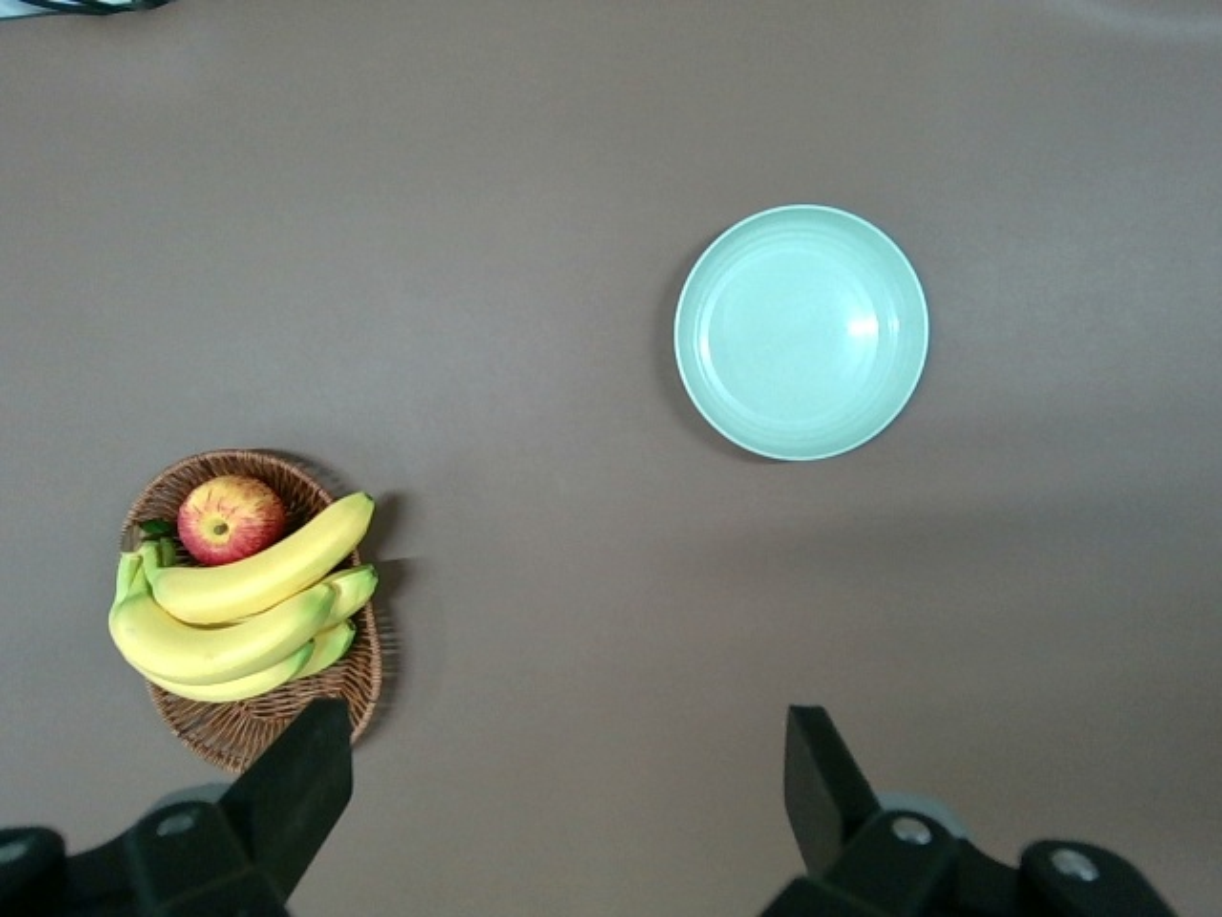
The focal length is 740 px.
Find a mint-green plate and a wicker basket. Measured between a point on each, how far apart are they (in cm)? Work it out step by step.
Mint-green plate: pixel (799, 319), depth ~ 59.7 cm
Wicker basket: pixel (226, 734), depth ~ 63.0 cm
Gap in the image plane ~ 59.5 cm
Depth gap = 63.0 - 59.7 = 3.3 cm
Distance = sqrt(gap in the image plane**2 + depth gap**2) = sqrt(59.5**2 + 3.3**2) = 59.6 cm
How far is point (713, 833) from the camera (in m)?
0.641
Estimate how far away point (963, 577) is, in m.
0.614
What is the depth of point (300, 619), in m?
0.545
